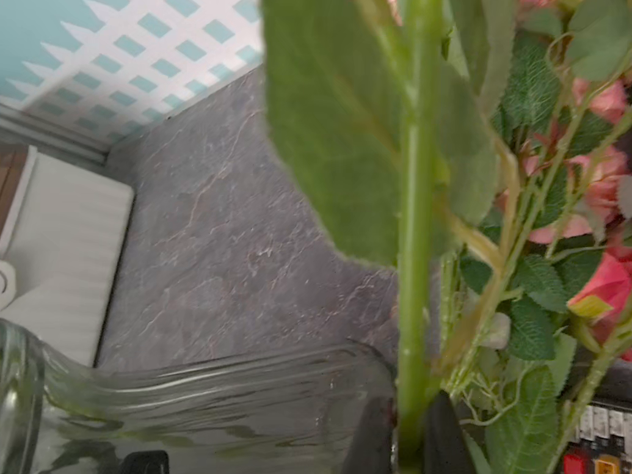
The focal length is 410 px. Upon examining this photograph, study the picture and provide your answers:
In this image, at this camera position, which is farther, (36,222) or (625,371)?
(36,222)

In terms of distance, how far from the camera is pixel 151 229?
24.52 inches

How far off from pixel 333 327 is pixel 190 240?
0.26 m

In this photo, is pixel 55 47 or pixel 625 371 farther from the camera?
pixel 55 47

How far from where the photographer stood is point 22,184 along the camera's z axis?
1.874 feet

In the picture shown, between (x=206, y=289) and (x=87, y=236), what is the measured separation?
0.22 m

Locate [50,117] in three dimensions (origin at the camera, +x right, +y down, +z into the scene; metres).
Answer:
(-0.432, -0.193, 0.785)

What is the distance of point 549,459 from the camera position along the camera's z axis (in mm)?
191

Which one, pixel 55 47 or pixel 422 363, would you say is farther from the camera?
pixel 55 47

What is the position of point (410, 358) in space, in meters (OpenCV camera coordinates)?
(0.019, 0.022, 0.080)

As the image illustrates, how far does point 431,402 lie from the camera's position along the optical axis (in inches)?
3.55

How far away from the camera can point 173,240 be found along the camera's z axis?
0.57 m

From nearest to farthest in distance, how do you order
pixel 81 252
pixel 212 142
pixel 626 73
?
pixel 626 73 < pixel 212 142 < pixel 81 252

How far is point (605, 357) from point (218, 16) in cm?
53.6

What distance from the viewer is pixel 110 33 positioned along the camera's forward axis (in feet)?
1.92

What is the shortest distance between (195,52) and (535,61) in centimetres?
51.4

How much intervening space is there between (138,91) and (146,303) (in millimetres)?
316

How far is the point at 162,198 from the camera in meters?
0.62

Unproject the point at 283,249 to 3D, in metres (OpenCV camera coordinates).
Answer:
(-0.027, 0.009, 0.421)

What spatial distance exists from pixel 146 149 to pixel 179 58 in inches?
6.26

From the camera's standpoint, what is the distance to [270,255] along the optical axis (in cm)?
43.4

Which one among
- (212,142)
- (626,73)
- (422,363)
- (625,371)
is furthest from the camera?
(212,142)

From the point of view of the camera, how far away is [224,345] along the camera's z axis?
450 mm
